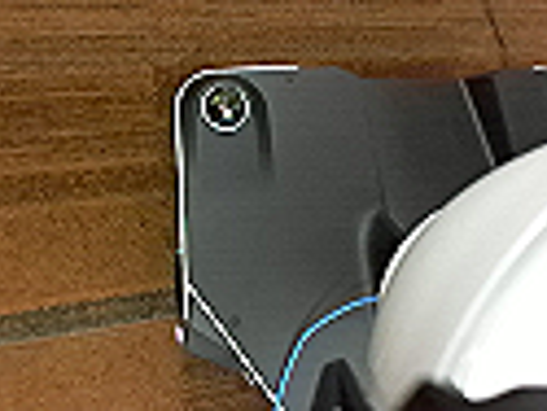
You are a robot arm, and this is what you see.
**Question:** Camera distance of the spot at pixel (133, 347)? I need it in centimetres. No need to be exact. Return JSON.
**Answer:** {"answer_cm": 67}

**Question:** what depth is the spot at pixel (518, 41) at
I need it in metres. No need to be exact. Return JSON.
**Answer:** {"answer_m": 0.86}

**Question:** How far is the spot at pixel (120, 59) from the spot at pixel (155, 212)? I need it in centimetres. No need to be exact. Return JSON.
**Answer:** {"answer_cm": 28}

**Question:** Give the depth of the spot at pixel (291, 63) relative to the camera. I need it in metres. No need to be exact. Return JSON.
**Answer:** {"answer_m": 0.77}

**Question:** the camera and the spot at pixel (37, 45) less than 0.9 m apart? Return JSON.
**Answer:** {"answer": true}

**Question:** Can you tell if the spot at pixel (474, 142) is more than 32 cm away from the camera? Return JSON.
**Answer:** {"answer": true}

